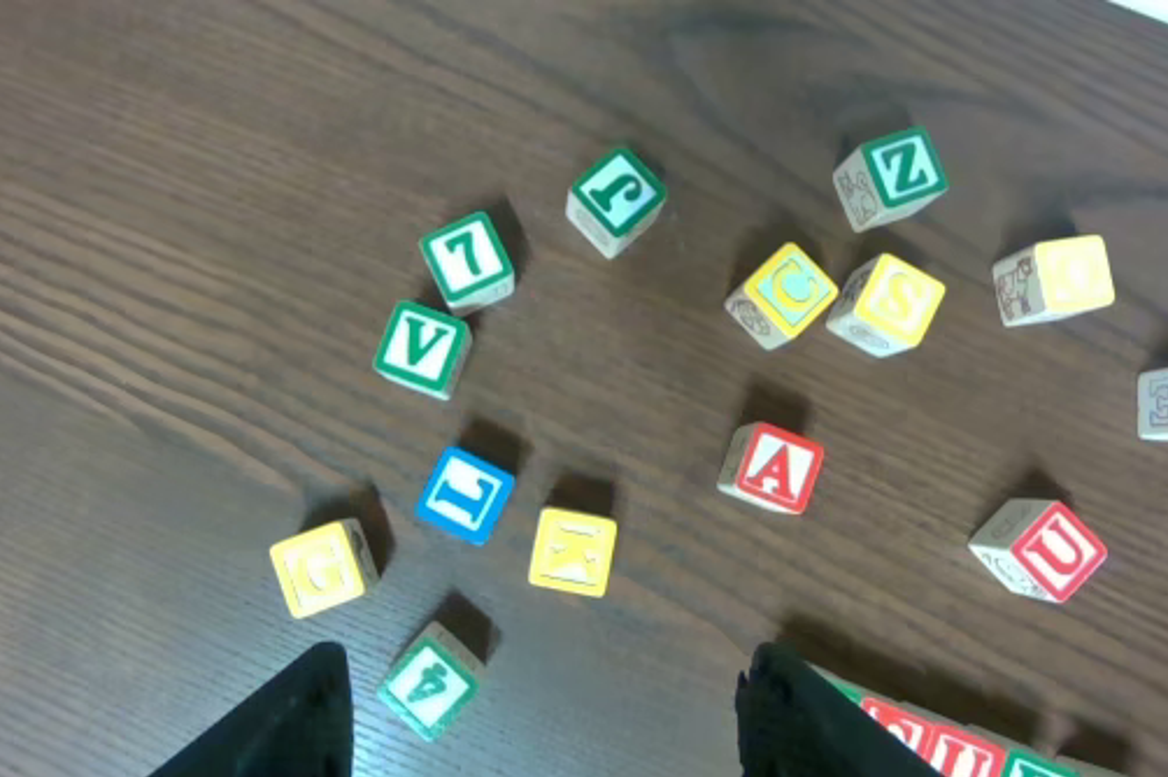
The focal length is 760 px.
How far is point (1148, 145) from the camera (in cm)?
34.6
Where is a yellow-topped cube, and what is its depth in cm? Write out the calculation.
Pixel: (785, 294)
Edge pixels: (749, 332), (816, 265)
Apparent size = √((816 − 749)² + (332 − 265)²) = 95 px
Actual size ≈ 3.8 cm
Depth = focal length × actual size ÷ apparent size = 760 × 3.8 ÷ 95 = 30.4 cm
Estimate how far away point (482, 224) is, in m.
0.305
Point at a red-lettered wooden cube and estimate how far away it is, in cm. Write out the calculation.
Pixel: (771, 468)
Edge pixels: (729, 452), (813, 482)
Apparent size = √((813 − 729)² + (482 − 452)²) = 89 px
Actual size ≈ 3.4 cm
Depth = focal length × actual size ÷ apparent size = 760 × 3.4 ÷ 89 = 29.0 cm
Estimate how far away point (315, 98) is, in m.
0.340
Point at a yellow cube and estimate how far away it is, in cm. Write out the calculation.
Pixel: (573, 536)
Edge pixels: (565, 589), (581, 513)
Apparent size = √((581 − 565)² + (589 − 513)²) = 78 px
Actual size ≈ 3.0 cm
Depth = focal length × actual size ÷ apparent size = 760 × 3.0 ÷ 78 = 29.2 cm
